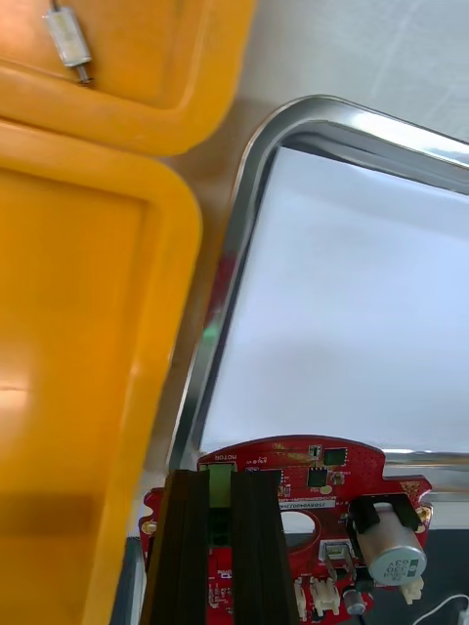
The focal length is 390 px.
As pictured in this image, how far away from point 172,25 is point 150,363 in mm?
155

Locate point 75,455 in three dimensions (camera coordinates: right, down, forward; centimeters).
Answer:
(-10.2, 10.4, 26.1)

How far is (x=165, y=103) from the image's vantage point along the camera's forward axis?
181 millimetres

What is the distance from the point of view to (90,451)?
0.262 m

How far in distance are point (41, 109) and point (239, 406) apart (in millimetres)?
213

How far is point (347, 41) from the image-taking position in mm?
193

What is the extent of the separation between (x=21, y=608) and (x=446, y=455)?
1.141ft

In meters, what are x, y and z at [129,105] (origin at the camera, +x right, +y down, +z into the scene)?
(-0.032, -0.066, 0.128)

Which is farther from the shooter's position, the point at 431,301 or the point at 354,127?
the point at 431,301

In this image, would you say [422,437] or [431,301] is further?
[422,437]

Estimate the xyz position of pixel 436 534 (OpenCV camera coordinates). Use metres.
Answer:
(0.224, 0.246, 0.402)

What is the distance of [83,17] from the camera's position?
16.7 cm

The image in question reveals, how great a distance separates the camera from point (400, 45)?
0.649 feet

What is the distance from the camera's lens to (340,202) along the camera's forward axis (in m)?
0.224

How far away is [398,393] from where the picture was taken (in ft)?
0.973

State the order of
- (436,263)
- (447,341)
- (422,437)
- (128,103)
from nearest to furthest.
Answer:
(128,103) → (436,263) → (447,341) → (422,437)

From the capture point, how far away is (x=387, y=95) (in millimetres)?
207

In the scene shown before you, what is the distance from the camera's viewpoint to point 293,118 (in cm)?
17.4

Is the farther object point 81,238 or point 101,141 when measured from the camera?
point 81,238

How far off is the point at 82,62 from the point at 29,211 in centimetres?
7.5

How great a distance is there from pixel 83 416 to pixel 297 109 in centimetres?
21.8

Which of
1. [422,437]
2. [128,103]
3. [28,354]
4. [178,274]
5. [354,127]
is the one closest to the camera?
[128,103]

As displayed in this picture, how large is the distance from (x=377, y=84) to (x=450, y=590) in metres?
0.552
